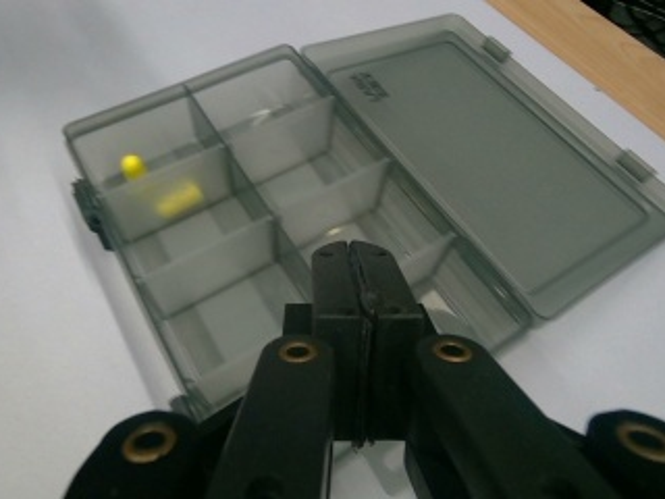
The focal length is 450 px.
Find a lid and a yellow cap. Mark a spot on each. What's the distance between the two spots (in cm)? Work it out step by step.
Lid: pixel (557, 202), depth ≈ 25.5 cm
Yellow cap: pixel (131, 161), depth ≈ 23.1 cm
Offset in the image plane ≈ 23.2 cm
Depth offset = 25.5 - 23.1 = 2.4 cm
Total distance = √(offset in the image plane² + depth offset²) = √(23.2² + 2.4²) = 23.3 cm
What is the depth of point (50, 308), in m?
0.218
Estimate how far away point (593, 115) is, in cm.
29.0
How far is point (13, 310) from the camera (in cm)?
21.7
